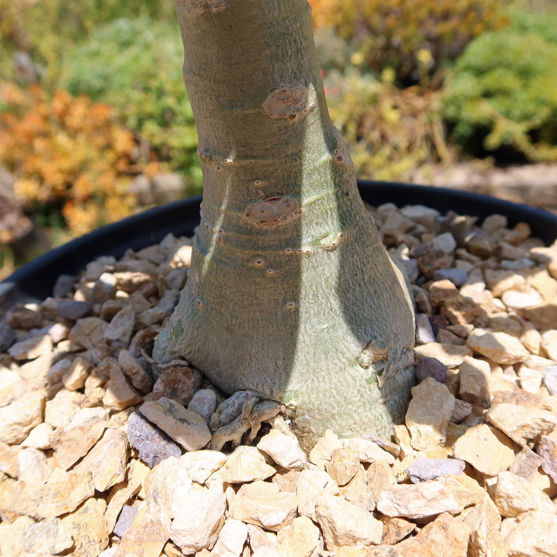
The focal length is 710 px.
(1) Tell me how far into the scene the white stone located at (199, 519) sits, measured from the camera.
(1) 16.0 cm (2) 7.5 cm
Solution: (1)
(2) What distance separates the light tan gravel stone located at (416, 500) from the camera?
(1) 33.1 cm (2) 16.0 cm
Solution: (2)
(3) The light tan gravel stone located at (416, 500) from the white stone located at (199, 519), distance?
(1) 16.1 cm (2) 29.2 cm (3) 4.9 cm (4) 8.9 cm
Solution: (3)
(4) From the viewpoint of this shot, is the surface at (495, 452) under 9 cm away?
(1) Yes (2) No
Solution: (2)
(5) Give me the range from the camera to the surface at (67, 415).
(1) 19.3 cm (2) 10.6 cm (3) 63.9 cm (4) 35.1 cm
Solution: (1)
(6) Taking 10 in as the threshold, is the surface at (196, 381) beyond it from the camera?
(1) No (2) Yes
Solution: (1)
